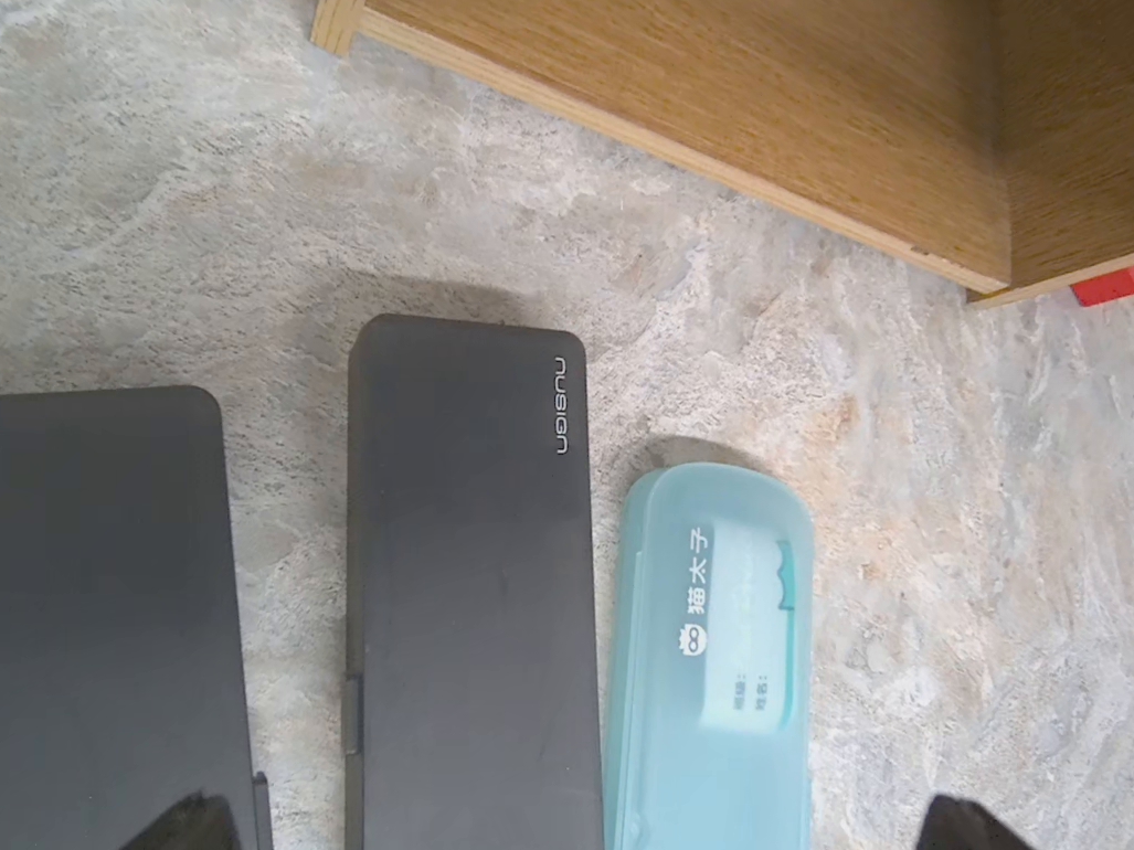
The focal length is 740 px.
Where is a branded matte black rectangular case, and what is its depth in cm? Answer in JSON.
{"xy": [474, 743], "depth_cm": 19.7}
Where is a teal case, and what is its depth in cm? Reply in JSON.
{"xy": [717, 545], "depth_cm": 24.8}
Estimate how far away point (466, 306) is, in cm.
23.6
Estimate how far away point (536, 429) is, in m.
0.215
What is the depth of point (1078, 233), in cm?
31.3
